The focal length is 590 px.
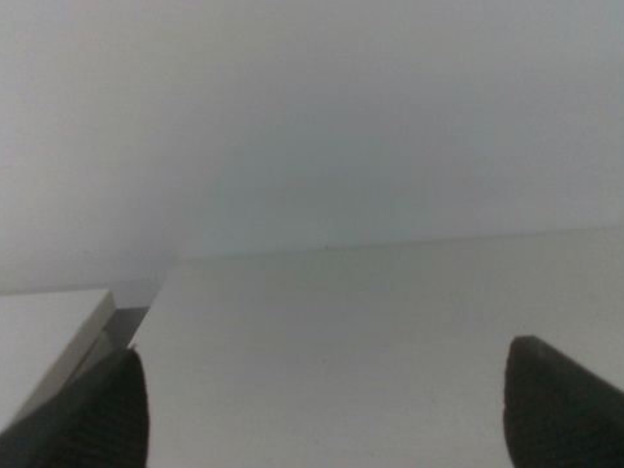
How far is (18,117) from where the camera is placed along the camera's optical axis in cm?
61.3

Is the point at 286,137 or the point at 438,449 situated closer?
the point at 438,449

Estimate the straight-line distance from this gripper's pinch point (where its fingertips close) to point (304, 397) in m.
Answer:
0.32

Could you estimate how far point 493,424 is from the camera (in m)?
0.38

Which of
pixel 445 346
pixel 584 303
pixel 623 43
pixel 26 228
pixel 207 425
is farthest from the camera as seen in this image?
pixel 26 228

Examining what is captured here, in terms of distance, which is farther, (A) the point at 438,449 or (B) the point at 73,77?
(B) the point at 73,77

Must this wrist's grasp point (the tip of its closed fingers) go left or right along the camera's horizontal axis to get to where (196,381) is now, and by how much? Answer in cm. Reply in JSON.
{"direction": "left", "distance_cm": 9.4}

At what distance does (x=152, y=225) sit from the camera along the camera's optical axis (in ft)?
2.17

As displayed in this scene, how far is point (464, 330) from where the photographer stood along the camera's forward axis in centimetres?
48.3

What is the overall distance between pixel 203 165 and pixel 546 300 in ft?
1.20

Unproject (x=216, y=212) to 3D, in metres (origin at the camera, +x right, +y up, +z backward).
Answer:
(-0.106, 0.024, -0.652)

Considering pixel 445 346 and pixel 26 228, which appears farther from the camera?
pixel 26 228

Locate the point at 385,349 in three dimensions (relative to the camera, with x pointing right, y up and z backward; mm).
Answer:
(59, -92, -472)

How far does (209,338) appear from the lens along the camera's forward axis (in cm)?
51.7

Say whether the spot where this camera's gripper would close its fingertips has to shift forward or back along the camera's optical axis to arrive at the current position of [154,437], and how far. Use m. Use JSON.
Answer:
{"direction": "forward", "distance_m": 0.288}

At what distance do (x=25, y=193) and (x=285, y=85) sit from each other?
311 millimetres

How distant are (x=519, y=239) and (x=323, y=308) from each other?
0.24 meters

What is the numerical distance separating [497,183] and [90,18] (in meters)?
0.44

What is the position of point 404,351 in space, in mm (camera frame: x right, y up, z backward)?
(74, -93, -465)

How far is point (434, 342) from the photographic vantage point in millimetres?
472

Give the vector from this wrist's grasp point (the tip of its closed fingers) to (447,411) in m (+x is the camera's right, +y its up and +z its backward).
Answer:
(0.088, -0.091, -0.278)

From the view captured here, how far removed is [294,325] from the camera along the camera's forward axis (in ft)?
1.71

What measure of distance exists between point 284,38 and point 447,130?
0.620ft

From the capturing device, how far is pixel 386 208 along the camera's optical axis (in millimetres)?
643

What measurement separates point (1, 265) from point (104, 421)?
67.6cm

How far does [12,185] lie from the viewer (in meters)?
0.65

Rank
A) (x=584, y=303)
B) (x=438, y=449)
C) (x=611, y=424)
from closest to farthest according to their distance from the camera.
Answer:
1. (x=611, y=424)
2. (x=438, y=449)
3. (x=584, y=303)
